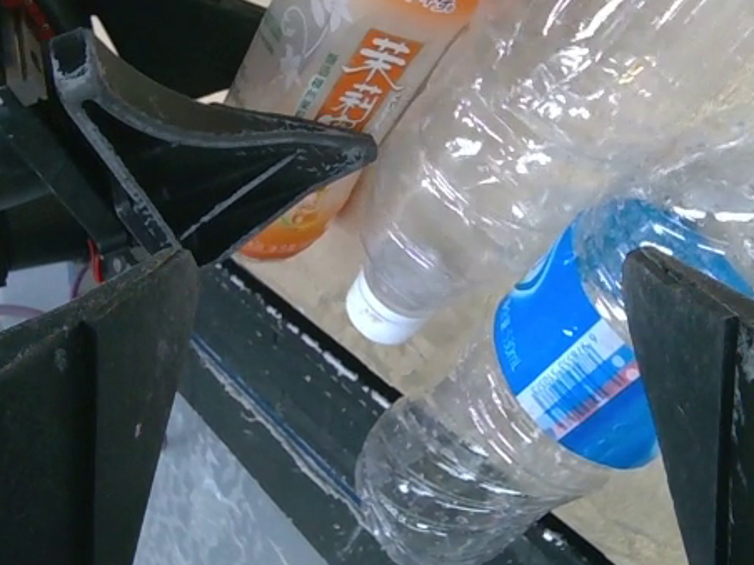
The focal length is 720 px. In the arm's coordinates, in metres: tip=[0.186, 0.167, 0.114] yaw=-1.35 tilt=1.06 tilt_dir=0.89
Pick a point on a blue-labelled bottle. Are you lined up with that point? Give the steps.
Blue-labelled bottle: pixel (579, 355)
Going straight down, the gripper lands at: (562, 225)
Offset right in the image ≈ 0.014 m
Offset up in the image ≈ -0.028 m
Image right, in the arm's axes = (cos(yaw), sin(yaw)) = (cos(-1.35), sin(-1.35)) = (0.219, -0.976)
Image up, in the arm's axes = (-sin(yaw), cos(yaw)) = (0.976, 0.219)
Move = offset right × image right + offset up × image up = 0.014 × (0.219, -0.976) + (-0.028) × (0.976, 0.219) = (-0.024, -0.020) m
New position = tip + move = (0.186, 0.167) + (-0.024, -0.020) = (0.162, 0.147) m
Length of the move = √((-0.024)² + (-0.020)²) = 0.031 m
Lined up (within 0.02 m)? 0.031 ≥ 0.02, so no
